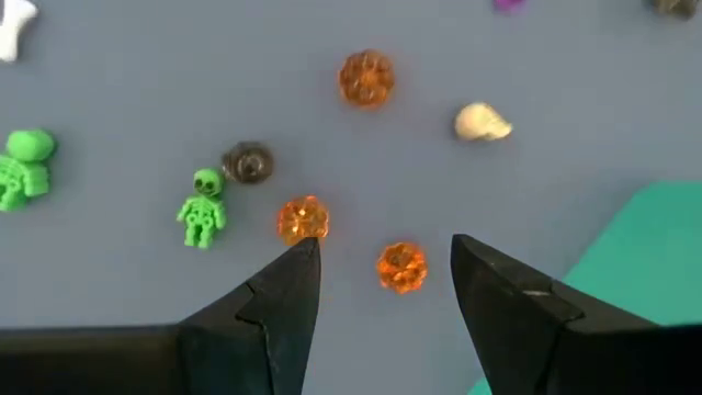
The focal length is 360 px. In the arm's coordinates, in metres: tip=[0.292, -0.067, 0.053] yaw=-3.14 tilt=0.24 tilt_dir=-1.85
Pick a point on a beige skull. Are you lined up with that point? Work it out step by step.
Beige skull: pixel (482, 122)
Spot straight below the gripper: (363, 220)
Gap right in the picture ≈ 0.050 m
Gap up in the picture ≈ 0.045 m
Picture right, in the arm's axes = (cos(yaw), sin(yaw)) = (cos(-3.14), sin(-3.14)) = (-1.000, -0.002)
Picture up, in the arm's axes = (-sin(yaw), cos(yaw)) = (0.002, -1.000)
Move = gap right × picture right + gap up × picture up = 0.050 × (-1.000, -0.002) + 0.045 × (0.002, -1.000) = (-0.050, -0.045) m
Goal = tip + move = (0.292, -0.067) + (-0.050, -0.045) = (0.242, -0.112) m
Distance to move = √((-0.050)² + (-0.045)²) = 0.067 m
Lined up (within 0.02 m)? 0.067 ≥ 0.02, so no
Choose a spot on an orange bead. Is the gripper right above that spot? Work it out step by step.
Orange bead: pixel (400, 267)
Spot straight below the gripper: (363, 220)
Gap right in the picture ≈ 0.018 m
Gap up in the picture ≈ -0.022 m
Picture right, in the arm's axes = (cos(yaw), sin(yaw)) = (cos(-3.14), sin(-3.14)) = (-1.000, -0.002)
Picture up, in the arm's axes = (-sin(yaw), cos(yaw)) = (0.002, -1.000)
Move = gap right × picture right + gap up × picture up = 0.018 × (-1.000, -0.002) + (-0.022) × (0.002, -1.000) = (-0.018, 0.022) m
Goal = tip + move = (0.292, -0.067) + (-0.018, 0.022) = (0.274, -0.045) m
Distance to move = √((-0.018)² + 0.022²) = 0.028 m
Lined up (within 0.02 m)? 0.028 ≥ 0.02, so no
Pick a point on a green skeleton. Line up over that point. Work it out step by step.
Green skeleton: pixel (202, 214)
Spot straight below the gripper: (363, 220)
Gap right in the picture ≈ -0.069 m
Gap up in the picture ≈ 0.005 m
Picture right, in the arm's axes = (cos(yaw), sin(yaw)) = (cos(-3.14), sin(-3.14)) = (-1.000, -0.002)
Picture up, in the arm's axes = (-sin(yaw), cos(yaw)) = (0.002, -1.000)
Move = gap right × picture right + gap up × picture up = -0.069 × (-1.000, -0.002) + 0.005 × (0.002, -1.000) = (0.069, -0.005) m
Goal = tip + move = (0.292, -0.067) + (0.069, -0.005) = (0.361, -0.072) m
Distance to move = √(0.069² + (-0.005)²) = 0.069 m
Lined up before moving (within 0.02 m)? 0.069 ≥ 0.02, so no
